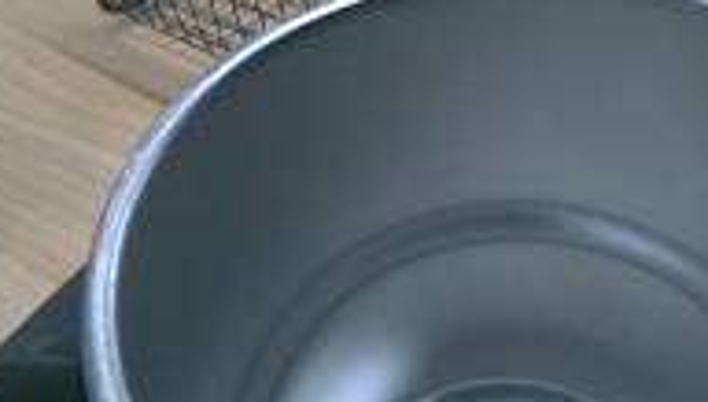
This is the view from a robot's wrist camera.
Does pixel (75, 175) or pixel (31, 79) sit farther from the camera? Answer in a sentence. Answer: Pixel (31, 79) is further away.
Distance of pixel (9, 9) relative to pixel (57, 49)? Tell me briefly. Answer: 55 millimetres
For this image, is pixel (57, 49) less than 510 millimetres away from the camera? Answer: yes
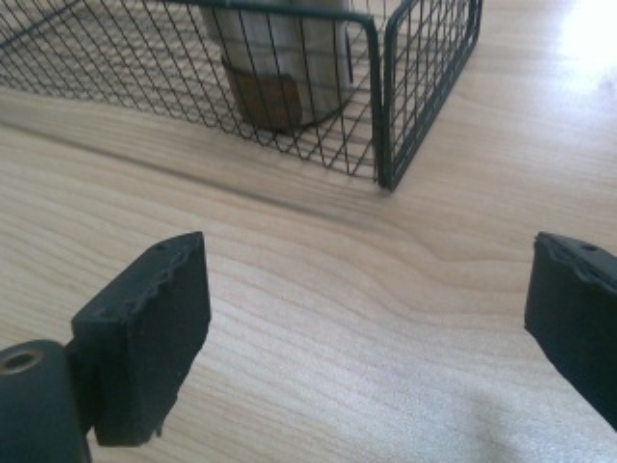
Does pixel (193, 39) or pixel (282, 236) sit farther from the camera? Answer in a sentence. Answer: Pixel (193, 39) is further away.
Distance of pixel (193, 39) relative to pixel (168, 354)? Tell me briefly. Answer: 303 millimetres
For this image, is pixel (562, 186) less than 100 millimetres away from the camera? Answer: no
